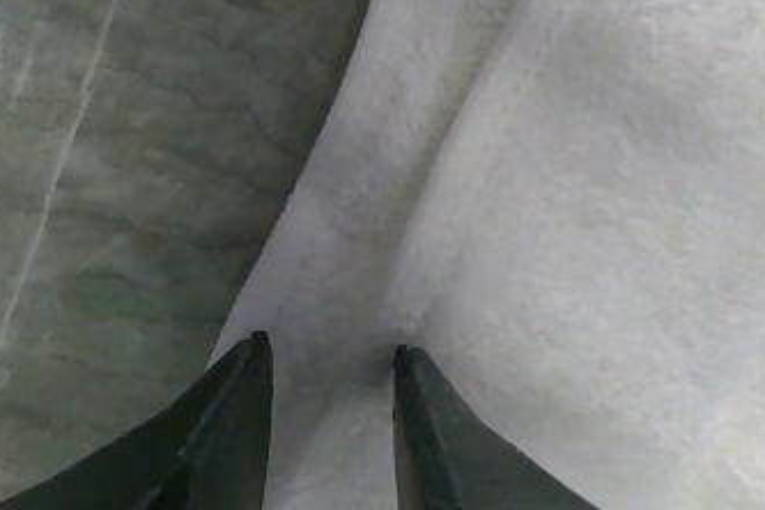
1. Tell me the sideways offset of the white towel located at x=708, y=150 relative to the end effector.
About 0.065 m to the right.
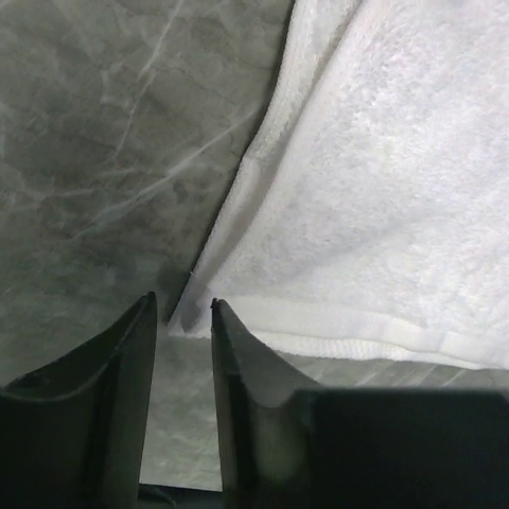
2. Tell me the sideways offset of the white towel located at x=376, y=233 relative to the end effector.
About 0.084 m to the right.
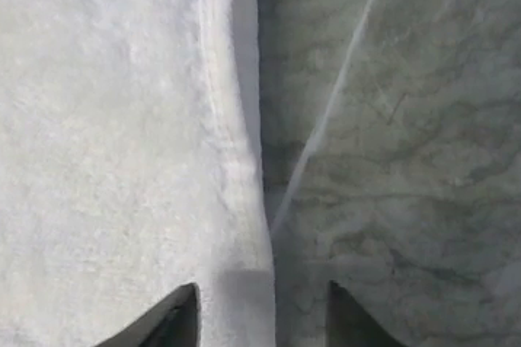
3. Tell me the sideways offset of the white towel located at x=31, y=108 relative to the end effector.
About 0.065 m to the left.
